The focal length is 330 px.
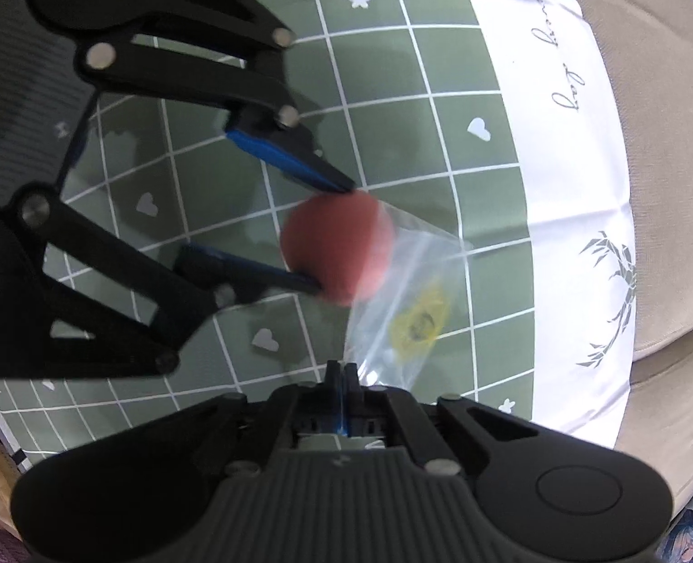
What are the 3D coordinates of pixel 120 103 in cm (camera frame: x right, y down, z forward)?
(-15.6, -12.5, 17.5)

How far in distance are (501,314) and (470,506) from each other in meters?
0.204

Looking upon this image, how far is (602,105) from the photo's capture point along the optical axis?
0.200 meters

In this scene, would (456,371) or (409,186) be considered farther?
(456,371)

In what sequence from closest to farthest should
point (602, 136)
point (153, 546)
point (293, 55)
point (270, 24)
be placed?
1. point (153, 546)
2. point (270, 24)
3. point (293, 55)
4. point (602, 136)

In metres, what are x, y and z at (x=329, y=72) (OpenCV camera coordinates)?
(-0.010, -0.131, 0.184)

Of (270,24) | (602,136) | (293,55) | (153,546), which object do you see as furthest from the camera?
(602,136)

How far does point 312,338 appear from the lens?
218 mm

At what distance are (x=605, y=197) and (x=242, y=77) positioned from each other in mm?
276

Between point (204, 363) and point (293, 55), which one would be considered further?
point (204, 363)

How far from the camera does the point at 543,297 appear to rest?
0.743ft

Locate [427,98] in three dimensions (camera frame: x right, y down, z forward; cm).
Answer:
(5.2, -11.7, 19.2)

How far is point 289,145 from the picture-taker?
0.123 m

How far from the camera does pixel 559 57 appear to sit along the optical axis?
189 millimetres

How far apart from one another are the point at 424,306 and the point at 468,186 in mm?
84

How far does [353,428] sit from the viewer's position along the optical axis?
0.093 meters

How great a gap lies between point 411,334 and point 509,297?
0.077 meters

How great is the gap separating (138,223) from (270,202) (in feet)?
0.303

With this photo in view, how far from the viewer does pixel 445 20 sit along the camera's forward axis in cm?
18.0

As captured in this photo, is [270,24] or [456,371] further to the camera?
[456,371]

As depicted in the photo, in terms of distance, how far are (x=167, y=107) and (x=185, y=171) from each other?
4.8cm

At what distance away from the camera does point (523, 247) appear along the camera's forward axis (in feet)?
0.712

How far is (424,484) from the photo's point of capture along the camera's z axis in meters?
0.050
